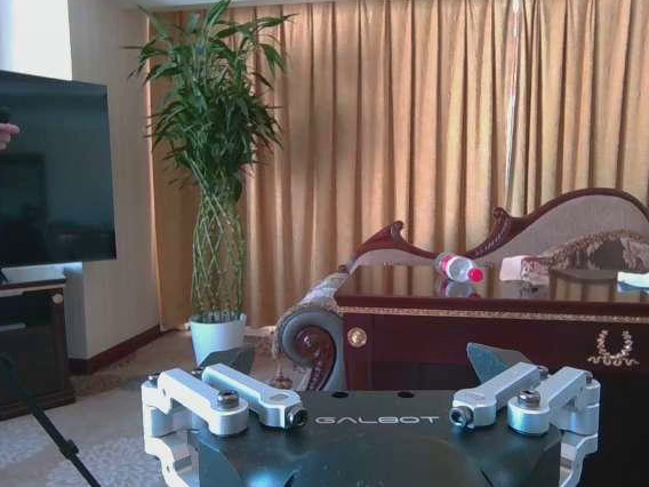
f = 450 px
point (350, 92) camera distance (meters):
3.06
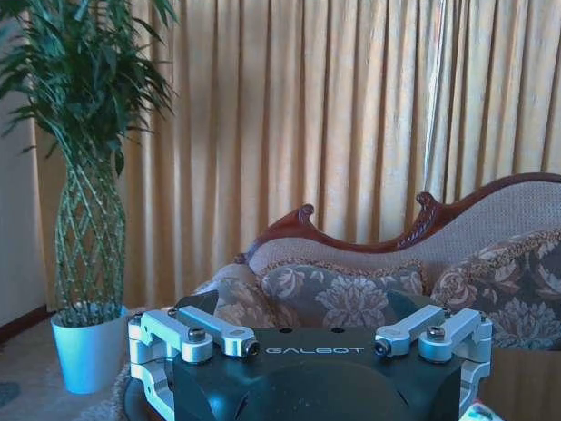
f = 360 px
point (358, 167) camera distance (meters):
2.20
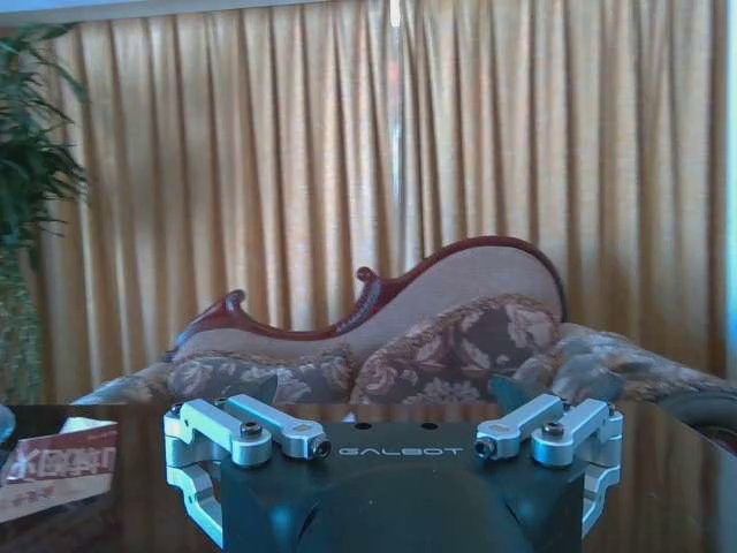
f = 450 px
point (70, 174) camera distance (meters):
2.02
